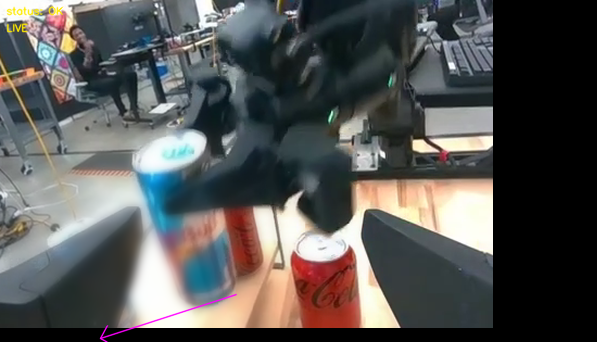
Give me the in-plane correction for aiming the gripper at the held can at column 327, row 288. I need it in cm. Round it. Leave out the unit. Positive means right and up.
[+9, -17]

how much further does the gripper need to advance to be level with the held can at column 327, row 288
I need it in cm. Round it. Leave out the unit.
18

